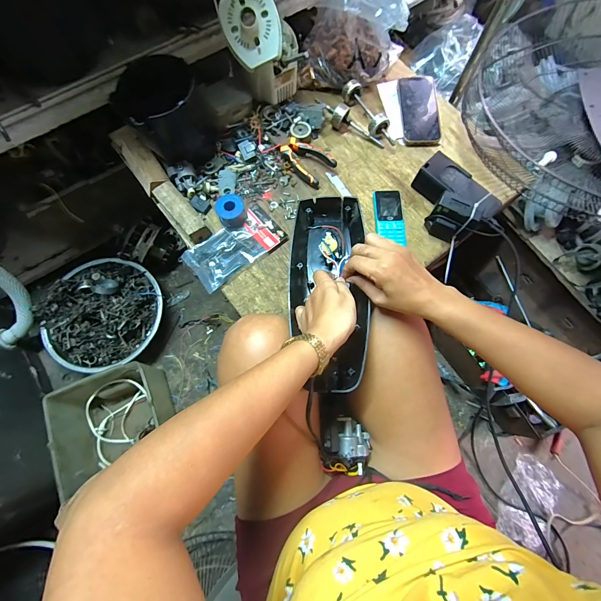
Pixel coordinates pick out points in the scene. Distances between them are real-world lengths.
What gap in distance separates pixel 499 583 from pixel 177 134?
2.301 ft

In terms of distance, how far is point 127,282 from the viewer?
0.816 m

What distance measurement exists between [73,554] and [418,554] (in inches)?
9.82

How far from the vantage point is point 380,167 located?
0.630 metres

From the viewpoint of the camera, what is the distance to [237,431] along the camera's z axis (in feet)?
0.809

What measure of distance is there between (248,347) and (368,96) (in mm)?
640

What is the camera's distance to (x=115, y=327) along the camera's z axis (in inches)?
29.47

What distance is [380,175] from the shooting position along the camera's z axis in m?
0.624

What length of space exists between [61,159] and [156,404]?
0.587m

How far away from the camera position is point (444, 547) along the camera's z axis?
0.250 meters

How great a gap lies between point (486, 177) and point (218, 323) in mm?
748

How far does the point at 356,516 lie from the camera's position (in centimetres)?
34.8

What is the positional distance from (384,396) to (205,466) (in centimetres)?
28.4

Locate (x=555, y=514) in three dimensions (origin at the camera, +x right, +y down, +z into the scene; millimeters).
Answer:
(608, 510, 705)

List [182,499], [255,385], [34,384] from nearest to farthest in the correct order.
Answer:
[182,499] < [255,385] < [34,384]

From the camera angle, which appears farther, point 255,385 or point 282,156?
point 282,156

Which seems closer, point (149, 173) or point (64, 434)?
point (149, 173)

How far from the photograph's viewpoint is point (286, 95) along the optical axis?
0.644 meters

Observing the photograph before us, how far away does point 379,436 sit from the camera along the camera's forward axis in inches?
17.81

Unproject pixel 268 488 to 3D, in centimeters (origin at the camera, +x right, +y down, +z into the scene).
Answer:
(-4.2, 24.7, 39.7)

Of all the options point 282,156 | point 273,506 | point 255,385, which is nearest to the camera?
point 255,385

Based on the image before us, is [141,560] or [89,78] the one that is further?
[89,78]

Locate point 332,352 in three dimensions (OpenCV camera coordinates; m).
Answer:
(0.035, 0.057, 0.332)
